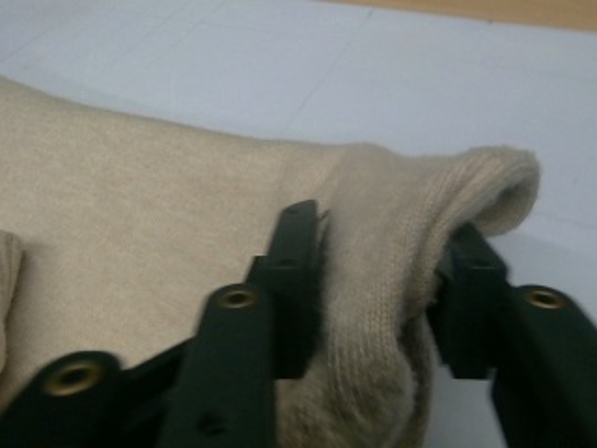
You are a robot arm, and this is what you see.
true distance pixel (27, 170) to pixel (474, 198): 214 millimeters
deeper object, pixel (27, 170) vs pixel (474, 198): pixel (27, 170)
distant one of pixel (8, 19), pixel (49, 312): pixel (8, 19)
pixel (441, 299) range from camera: 78 millimeters
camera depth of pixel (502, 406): 68 millimeters
